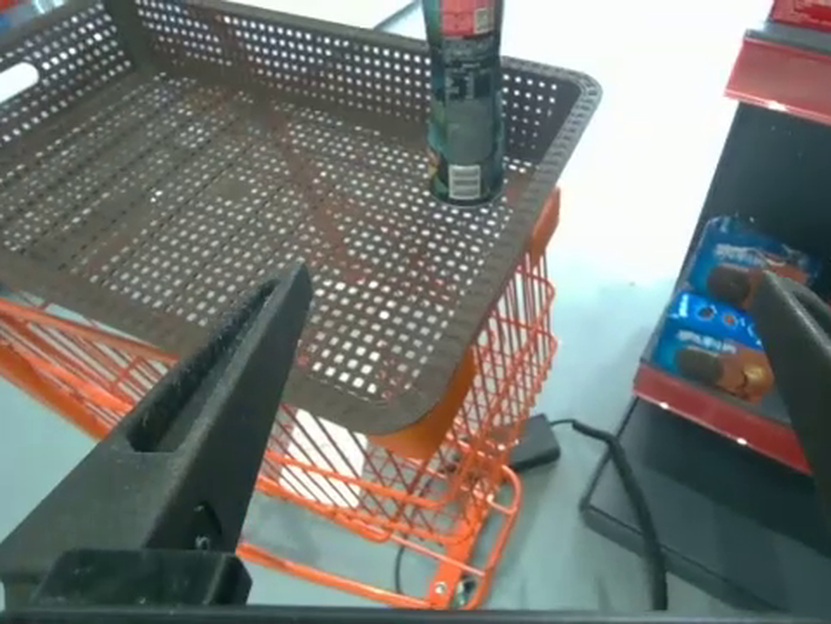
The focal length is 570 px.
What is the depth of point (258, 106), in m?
0.546
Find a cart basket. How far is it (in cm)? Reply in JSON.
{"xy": [141, 191], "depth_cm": 46.5}
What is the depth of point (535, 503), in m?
1.021
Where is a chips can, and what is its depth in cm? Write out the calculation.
Location: (461, 104)
Edge pixels: (429, 103), (500, 102)
Size in pixels = sqrt((500 - 429)^2 + (103 - 102)^2) = 71 px
Real size ≈ 4.9 cm
Distance from the camera = focal length * real size / size in pixels = 570 * 4.9 / 71 = 39.3 cm
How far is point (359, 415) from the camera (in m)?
0.292
